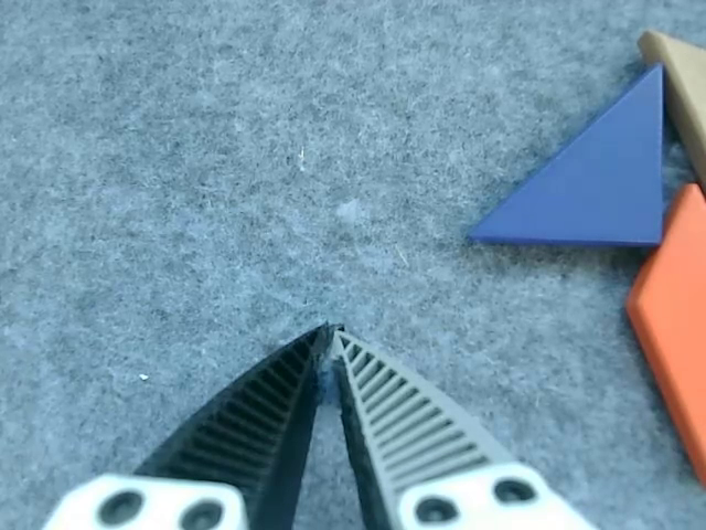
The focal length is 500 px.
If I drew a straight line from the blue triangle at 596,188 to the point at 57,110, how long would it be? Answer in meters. Roughly 0.170 meters
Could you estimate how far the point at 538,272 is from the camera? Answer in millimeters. Roughly 135 millimeters
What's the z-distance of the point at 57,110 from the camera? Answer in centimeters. Roughly 16.9 centimeters
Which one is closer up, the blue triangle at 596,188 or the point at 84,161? The blue triangle at 596,188
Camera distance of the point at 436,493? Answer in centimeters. Roughly 7.6 centimeters
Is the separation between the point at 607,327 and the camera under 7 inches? Yes
